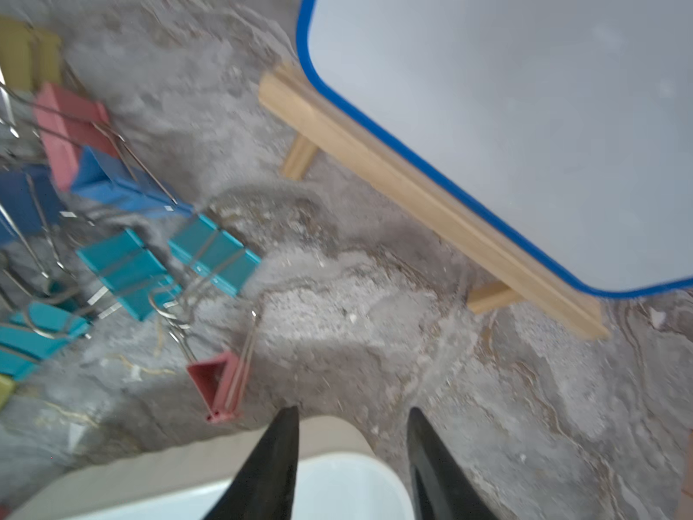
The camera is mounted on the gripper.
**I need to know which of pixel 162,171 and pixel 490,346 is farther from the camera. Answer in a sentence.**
Pixel 490,346 is the more distant one.

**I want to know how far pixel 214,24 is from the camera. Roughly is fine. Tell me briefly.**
Roughly 214 mm.

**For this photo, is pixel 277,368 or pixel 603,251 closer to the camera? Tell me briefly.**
pixel 603,251

